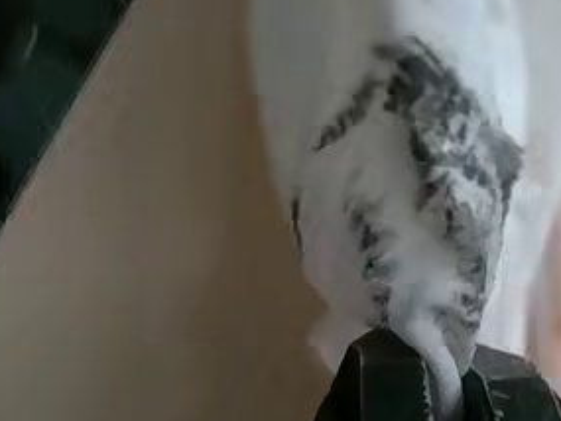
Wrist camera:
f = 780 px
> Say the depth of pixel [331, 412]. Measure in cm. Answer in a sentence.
The depth is 7.1 centimetres.
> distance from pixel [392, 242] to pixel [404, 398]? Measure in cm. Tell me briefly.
Best guess: 1.6 centimetres.
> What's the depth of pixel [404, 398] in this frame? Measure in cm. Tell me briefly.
6.8 centimetres, roughly.
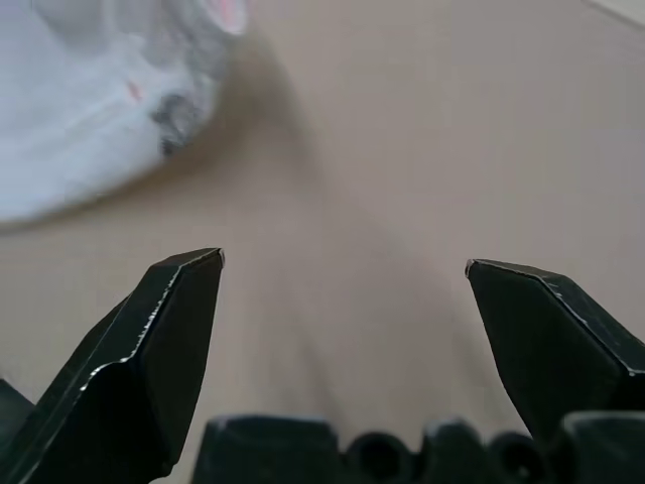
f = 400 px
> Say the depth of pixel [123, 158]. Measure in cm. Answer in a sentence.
The depth is 20.5 centimetres.
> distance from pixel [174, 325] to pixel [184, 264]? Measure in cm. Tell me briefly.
Best guess: 1.4 centimetres.
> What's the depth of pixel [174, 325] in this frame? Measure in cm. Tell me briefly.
6.7 centimetres, roughly.
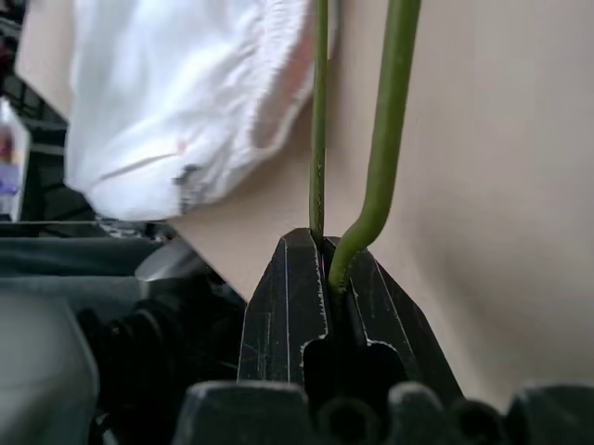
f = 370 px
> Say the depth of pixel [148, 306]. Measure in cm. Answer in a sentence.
The depth is 41.6 centimetres.
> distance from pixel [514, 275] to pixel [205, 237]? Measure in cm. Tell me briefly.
Best guess: 15.9 centimetres.
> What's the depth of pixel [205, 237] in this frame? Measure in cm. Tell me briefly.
21.8 centimetres, roughly.
